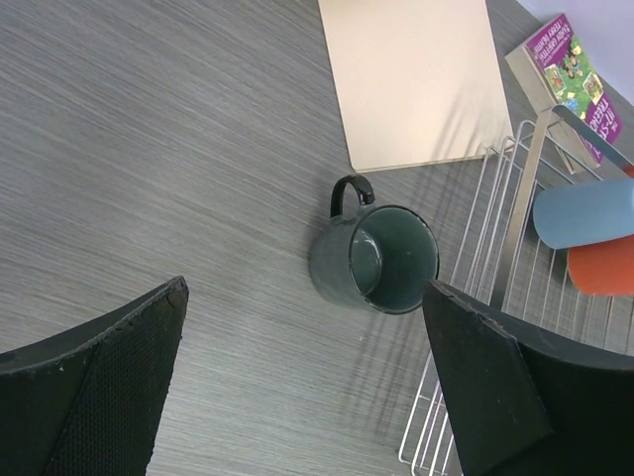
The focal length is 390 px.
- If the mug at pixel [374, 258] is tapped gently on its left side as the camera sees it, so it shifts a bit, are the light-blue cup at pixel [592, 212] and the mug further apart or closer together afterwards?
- closer together
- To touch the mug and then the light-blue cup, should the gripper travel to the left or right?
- right
